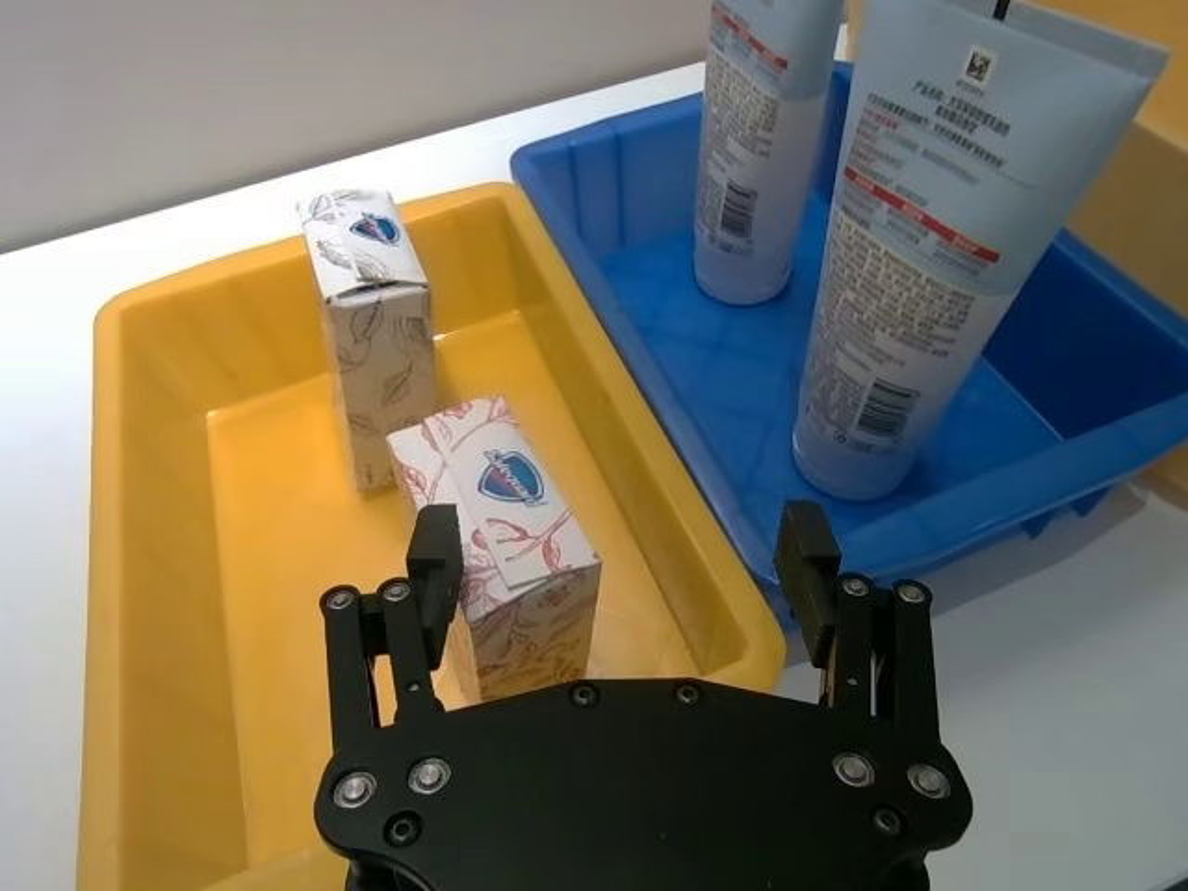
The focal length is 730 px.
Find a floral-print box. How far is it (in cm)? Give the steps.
Location: (377, 323)
Edge pixels: (329, 344), (430, 326)
Apparent span = √((430 - 329)² + (344 - 326)²) = 103 px
Actual span ≈ 3.2 cm
Distance = focal length × actual span / apparent span = 730 × 3.2 / 103 = 22.7 cm
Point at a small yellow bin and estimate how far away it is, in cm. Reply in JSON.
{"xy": [229, 518], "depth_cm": 29.4}
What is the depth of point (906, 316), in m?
0.211
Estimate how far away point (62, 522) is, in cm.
30.1
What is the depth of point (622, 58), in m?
0.476
